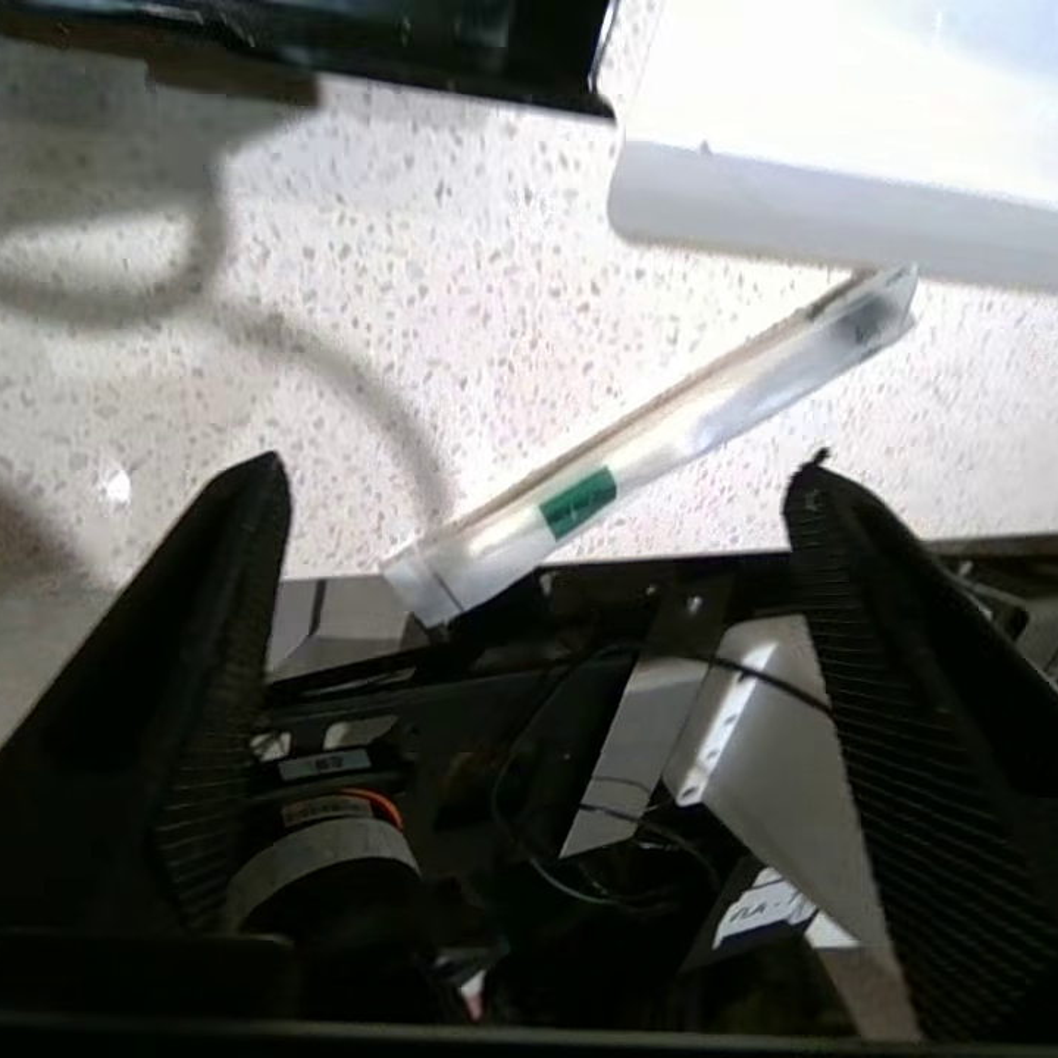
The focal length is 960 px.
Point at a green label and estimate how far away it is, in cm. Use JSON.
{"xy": [582, 501], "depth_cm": 34.9}
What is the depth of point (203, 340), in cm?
26.9
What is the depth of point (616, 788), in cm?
51.5
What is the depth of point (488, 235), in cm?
28.7
